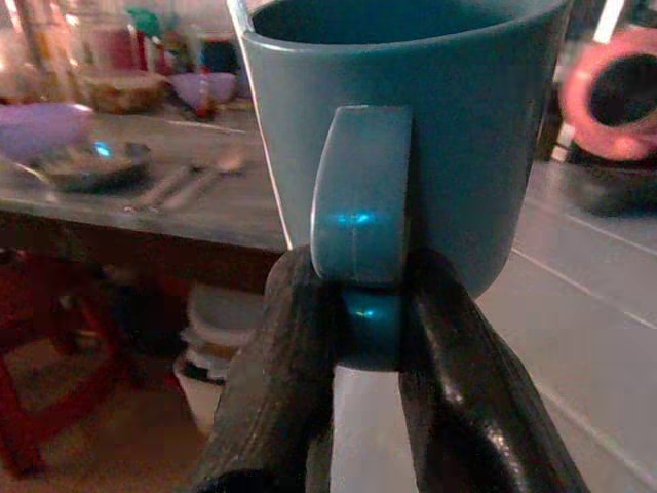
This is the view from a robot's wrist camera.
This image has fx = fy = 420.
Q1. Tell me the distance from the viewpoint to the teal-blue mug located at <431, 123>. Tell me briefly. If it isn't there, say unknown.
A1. 87 mm, roughly.

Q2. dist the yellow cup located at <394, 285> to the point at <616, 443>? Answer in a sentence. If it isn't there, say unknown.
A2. unknown

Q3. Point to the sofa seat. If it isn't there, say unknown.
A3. unknown

